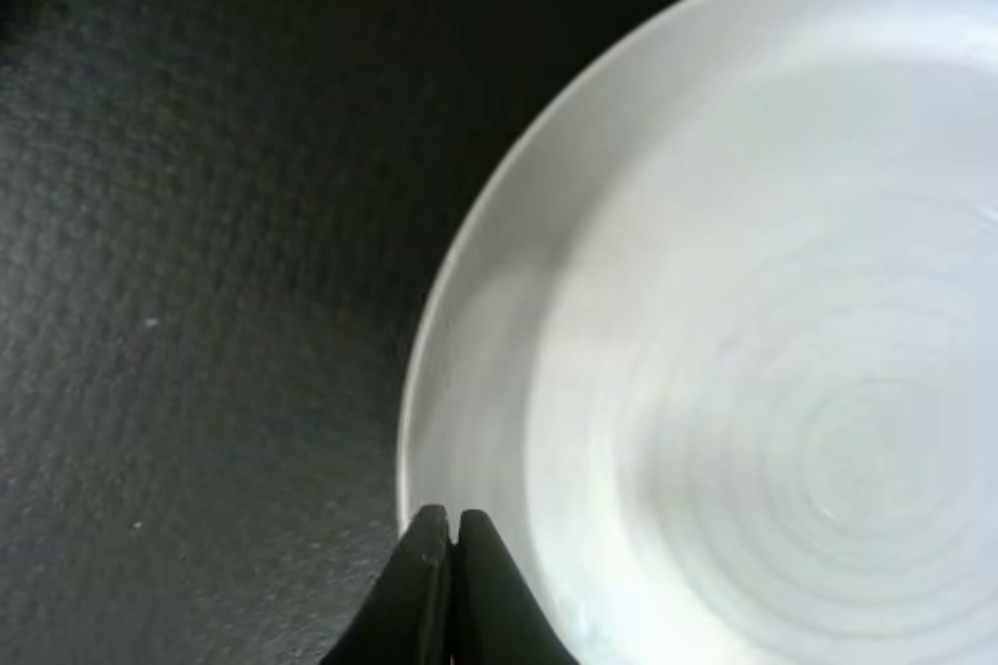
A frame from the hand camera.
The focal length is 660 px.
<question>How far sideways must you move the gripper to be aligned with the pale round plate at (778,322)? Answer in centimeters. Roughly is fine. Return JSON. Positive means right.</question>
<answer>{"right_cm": 7}</answer>
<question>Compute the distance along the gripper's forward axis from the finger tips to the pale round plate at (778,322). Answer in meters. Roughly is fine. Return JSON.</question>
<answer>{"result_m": 0.05}</answer>
